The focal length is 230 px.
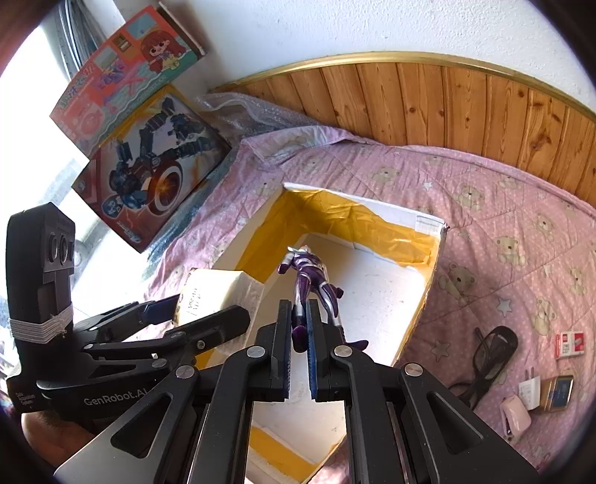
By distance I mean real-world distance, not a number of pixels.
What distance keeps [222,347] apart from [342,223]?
0.243m

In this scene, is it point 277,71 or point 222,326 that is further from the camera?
point 277,71

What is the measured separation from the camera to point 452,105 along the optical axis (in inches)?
12.13

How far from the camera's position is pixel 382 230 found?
278mm

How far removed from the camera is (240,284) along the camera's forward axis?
0.457 ft

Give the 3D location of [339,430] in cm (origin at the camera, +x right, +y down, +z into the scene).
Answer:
(5.4, 22.5, 21.2)

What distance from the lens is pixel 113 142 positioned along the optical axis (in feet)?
1.508

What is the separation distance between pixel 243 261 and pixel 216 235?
0.693 ft

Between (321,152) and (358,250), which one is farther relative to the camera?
(321,152)

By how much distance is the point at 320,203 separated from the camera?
31.0 cm

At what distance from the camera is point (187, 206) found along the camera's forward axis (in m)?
0.605

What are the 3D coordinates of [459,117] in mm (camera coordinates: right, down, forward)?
(330, -260, 317)

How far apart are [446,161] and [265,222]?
403 millimetres

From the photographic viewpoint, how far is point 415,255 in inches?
10.59

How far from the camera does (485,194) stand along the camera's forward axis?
0.316 m

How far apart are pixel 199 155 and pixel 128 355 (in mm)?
667

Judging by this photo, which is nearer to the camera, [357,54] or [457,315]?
[457,315]
